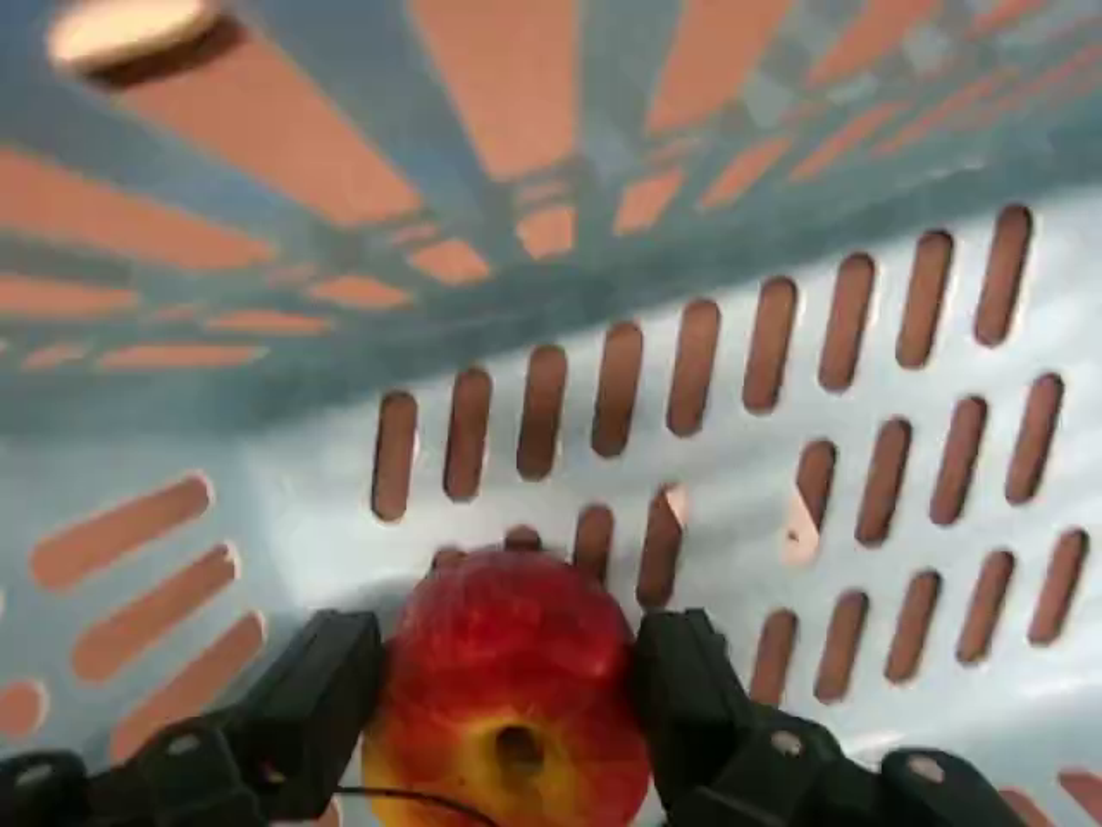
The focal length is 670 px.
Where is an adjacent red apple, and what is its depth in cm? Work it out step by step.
Position in the image: (503, 719)
Edges: (391, 654), (633, 719)
Size in the image = sqrt((633 - 391)^2 + (719 - 654)^2) = 251 px
Real size: about 4.9 cm
Depth = focal length * real size / size in the image = 670 * 4.9 / 251 = 13.1 cm
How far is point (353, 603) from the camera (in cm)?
19.3
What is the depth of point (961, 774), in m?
0.085
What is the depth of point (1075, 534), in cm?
19.2
